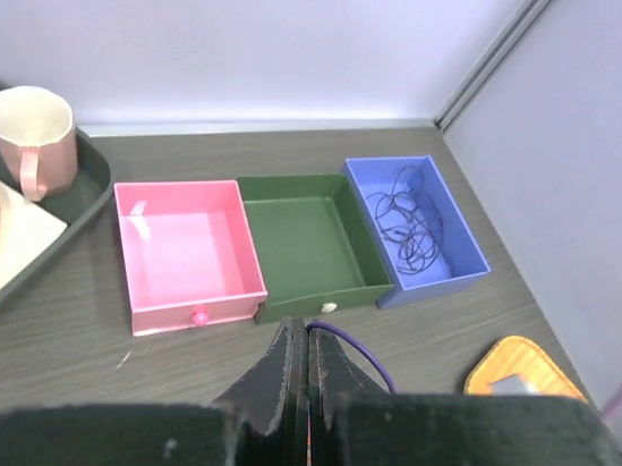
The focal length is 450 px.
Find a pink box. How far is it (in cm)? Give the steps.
Pixel: (192, 261)
Opposite edges: (124, 259), (252, 243)
Apparent size = √((252 − 124)² + (259 − 243)²) = 129 px
Real size ≈ 16.1 cm
Depth = focal length × real size / apparent size = 450 × 16.1 / 129 = 56.2 cm
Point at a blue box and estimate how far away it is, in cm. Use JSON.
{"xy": [427, 215], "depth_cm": 76.3}
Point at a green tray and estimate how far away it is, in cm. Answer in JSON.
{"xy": [320, 260], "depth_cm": 65.9}
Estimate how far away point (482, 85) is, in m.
0.86
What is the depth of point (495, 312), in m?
0.74
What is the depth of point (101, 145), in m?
0.62
